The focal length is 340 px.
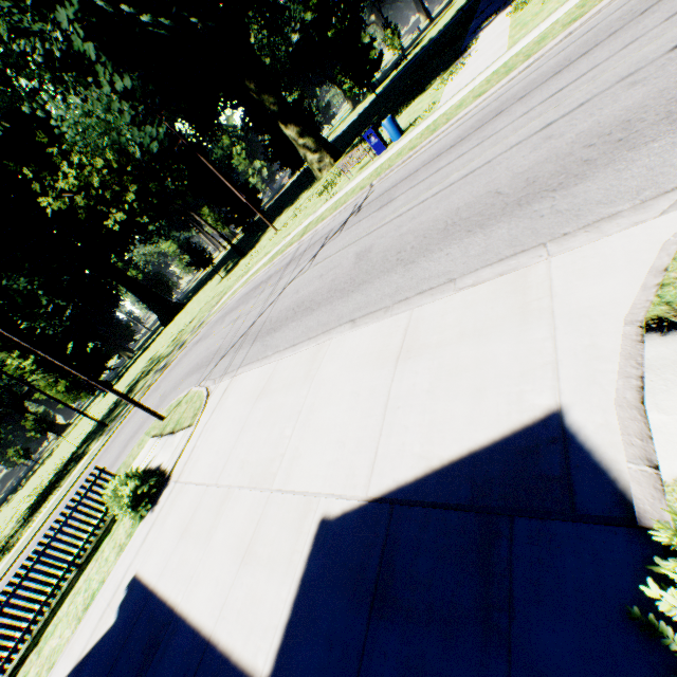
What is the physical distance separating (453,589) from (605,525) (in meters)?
1.26

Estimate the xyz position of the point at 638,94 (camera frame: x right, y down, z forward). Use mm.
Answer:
(4620, -3756, 5215)

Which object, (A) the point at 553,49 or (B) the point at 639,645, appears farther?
(A) the point at 553,49

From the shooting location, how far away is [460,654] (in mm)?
2484

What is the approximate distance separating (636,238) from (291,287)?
10.6m

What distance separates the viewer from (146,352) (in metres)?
47.1

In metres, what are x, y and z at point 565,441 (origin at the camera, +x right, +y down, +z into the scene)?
(1.92, 0.87, 2.86)

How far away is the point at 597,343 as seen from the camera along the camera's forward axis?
3.18 m

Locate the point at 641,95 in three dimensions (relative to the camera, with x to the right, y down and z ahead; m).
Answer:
(4.61, -3.69, 5.14)

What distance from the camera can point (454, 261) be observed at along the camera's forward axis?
5.89 metres

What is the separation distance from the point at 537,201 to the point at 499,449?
4.13 meters

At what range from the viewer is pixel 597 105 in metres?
5.85

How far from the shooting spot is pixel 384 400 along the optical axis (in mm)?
4805

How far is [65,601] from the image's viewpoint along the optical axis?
28.9 feet

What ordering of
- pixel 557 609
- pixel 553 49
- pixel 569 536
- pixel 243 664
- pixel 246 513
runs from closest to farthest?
pixel 557 609 < pixel 569 536 < pixel 243 664 < pixel 246 513 < pixel 553 49

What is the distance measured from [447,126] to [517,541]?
12.8 m

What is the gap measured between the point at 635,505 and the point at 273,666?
3687 millimetres

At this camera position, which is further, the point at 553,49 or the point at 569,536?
the point at 553,49

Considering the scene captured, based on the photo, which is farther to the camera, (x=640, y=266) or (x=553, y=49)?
(x=553, y=49)

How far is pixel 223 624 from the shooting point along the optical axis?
4.34 metres

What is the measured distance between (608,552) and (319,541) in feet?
9.55

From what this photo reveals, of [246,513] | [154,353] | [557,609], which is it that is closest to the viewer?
[557,609]

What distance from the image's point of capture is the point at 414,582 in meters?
3.03
